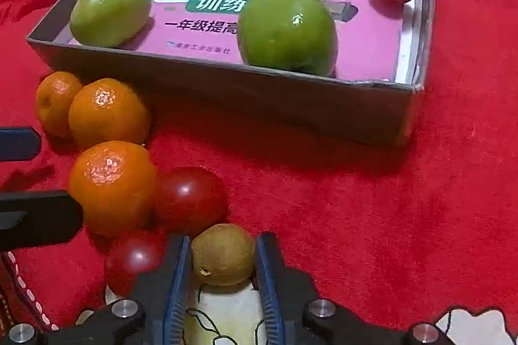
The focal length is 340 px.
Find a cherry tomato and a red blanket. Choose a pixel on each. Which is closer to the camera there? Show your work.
Cherry tomato: at (190, 196), depth ≈ 12.9 cm
Red blanket: at (410, 246), depth ≈ 10.6 cm
Depths: 10.6 < 12.9
Answer: red blanket
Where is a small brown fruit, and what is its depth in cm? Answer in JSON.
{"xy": [224, 248], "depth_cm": 11.6}
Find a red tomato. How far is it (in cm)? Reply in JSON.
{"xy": [134, 253], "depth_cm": 12.2}
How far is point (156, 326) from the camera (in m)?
0.07
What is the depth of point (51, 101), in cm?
17.1
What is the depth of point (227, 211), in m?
0.14
